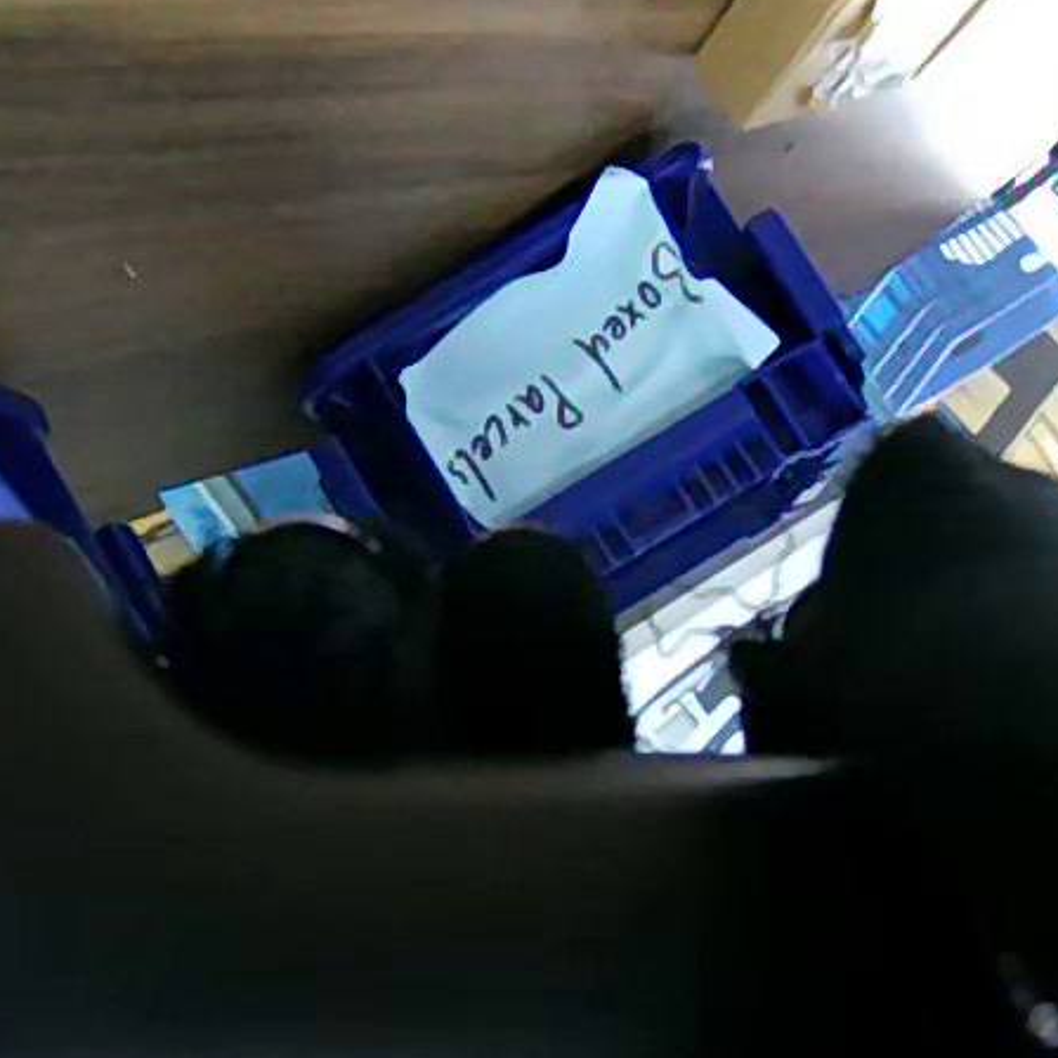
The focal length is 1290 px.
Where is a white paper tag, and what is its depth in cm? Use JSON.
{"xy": [610, 343], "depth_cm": 50.0}
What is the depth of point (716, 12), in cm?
46.0
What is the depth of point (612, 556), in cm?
49.5
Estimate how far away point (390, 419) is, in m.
0.515
